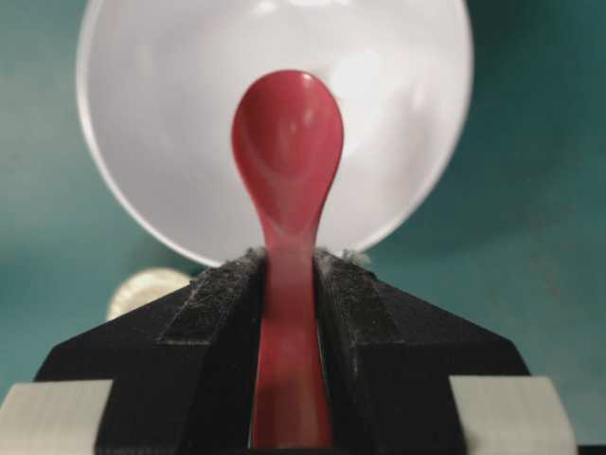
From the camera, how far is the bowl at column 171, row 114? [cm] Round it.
Estimated at 27 centimetres.
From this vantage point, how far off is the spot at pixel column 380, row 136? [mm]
268 millimetres or so.
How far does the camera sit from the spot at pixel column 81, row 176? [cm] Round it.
It's roughly 33 centimetres from the lens.
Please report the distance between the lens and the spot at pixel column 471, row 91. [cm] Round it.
I'd say 28 centimetres.
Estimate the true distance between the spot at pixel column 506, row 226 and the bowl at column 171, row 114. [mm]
About 158 millimetres apart.
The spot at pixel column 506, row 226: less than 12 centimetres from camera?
no
